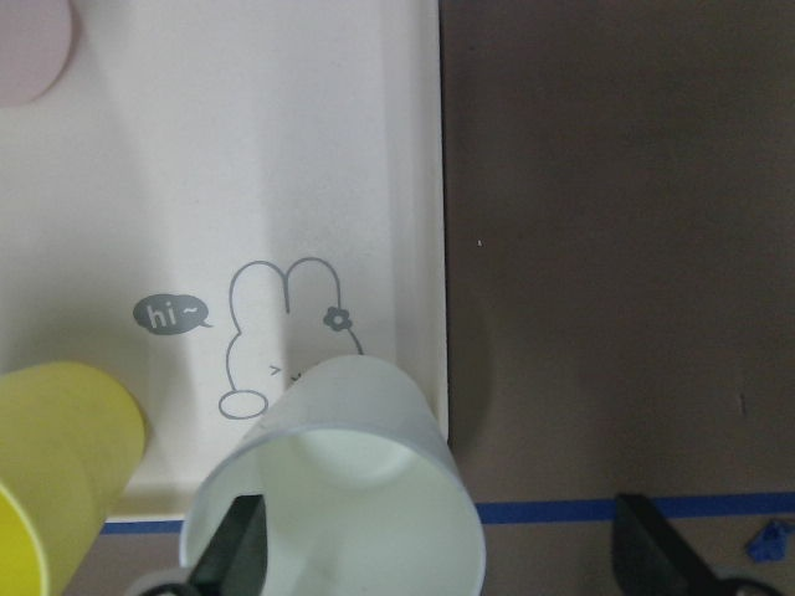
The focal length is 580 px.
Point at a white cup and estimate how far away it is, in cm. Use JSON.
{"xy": [349, 460], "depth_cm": 23.1}
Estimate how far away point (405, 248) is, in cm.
21.2
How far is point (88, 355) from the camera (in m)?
0.22
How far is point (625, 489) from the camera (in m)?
0.24
